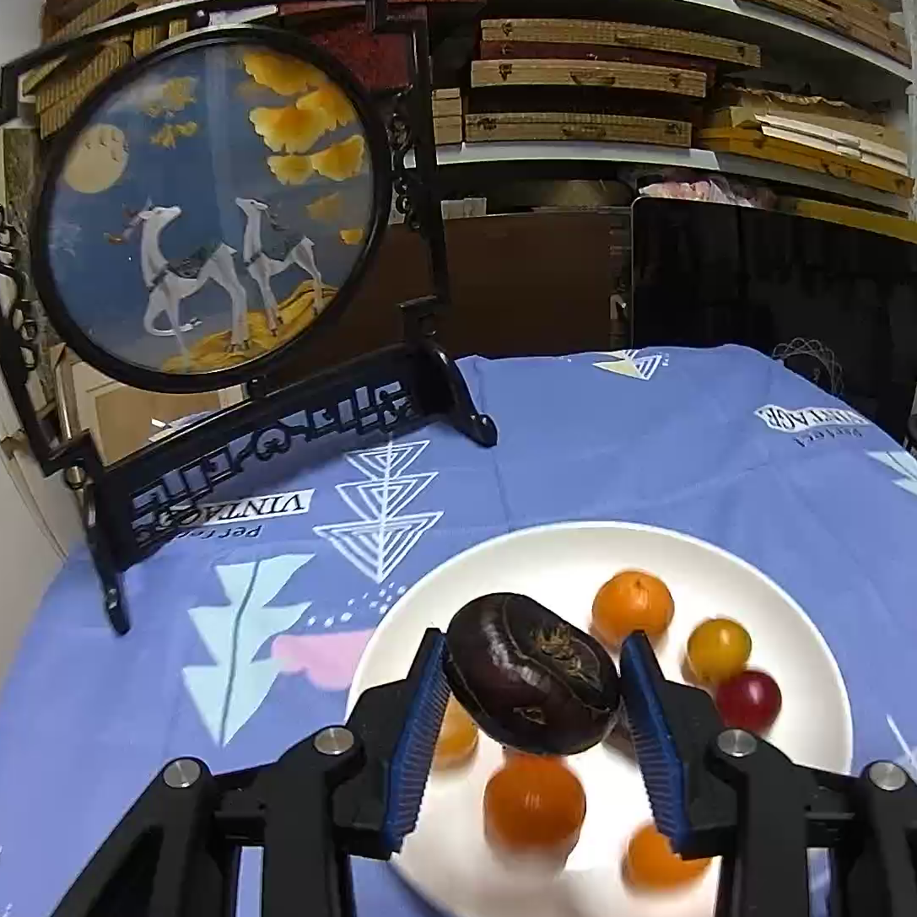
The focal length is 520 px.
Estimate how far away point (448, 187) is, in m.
1.01
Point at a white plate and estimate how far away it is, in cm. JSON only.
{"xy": [580, 911], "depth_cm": 17.5}
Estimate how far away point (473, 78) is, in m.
0.81
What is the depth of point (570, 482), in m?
0.44
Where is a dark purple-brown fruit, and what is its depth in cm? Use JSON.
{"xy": [533, 678], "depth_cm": 10.1}
